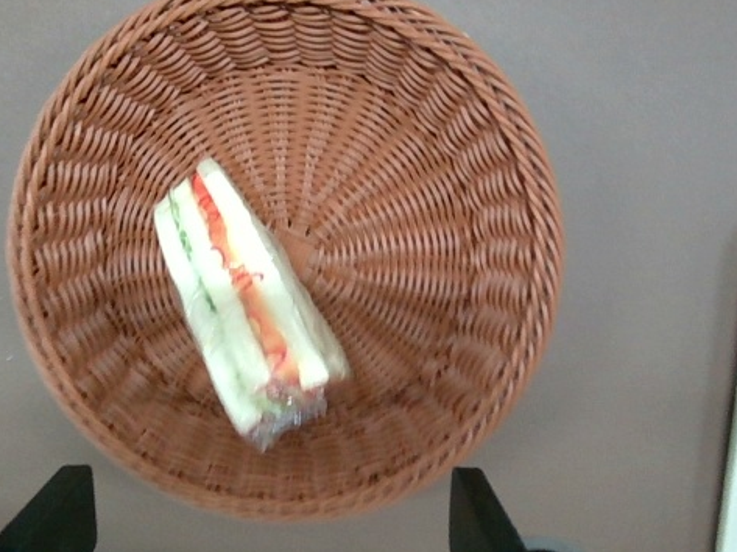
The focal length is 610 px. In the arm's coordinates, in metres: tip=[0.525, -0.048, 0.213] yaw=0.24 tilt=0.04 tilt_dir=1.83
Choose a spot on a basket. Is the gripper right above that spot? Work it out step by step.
Basket: pixel (443, 134)
Spot straight below the gripper: (292, 376)
Error right in the picture ≈ 0.083 m
Error up in the picture ≈ 0.112 m
Picture right, in the arm's axes = (cos(yaw), sin(yaw)) = (cos(0.24), sin(0.24)) = (0.971, 0.238)
Picture up, in the arm's axes = (-sin(yaw), cos(yaw)) = (-0.238, 0.971)
Move = error right × picture right + error up × picture up = 0.083 × (0.971, 0.238) + 0.112 × (-0.238, 0.971) = (0.054, 0.129) m
Goal = tip + move = (0.525, -0.048) + (0.054, 0.129) = (0.579, 0.081) m
Length of the move = √(0.054² + 0.129²) = 0.140 m
Lined up (within 0.02 m)? 0.140 ≥ 0.02, so no
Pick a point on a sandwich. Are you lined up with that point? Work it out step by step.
Sandwich: pixel (243, 304)
Spot straight below the gripper: (292, 376)
Error right in the picture ≈ -0.023 m
Error up in the picture ≈ 0.027 m
Picture right, in the arm's axes = (cos(yaw), sin(yaw)) = (cos(0.24), sin(0.24)) = (0.971, 0.238)
Picture up, in the arm's axes = (-sin(yaw), cos(yaw)) = (-0.238, 0.971)
Move = error right × picture right + error up × picture up = -0.023 × (0.971, 0.238) + 0.027 × (-0.238, 0.971) = (-0.029, 0.021) m
Goal = tip + move = (0.525, -0.048) + (-0.029, 0.021) = (0.496, -0.027) m
Length of the move = √((-0.029)² + 0.021²) = 0.036 m
Lined up (within 0.02 m)? 0.036 ≥ 0.02, so no
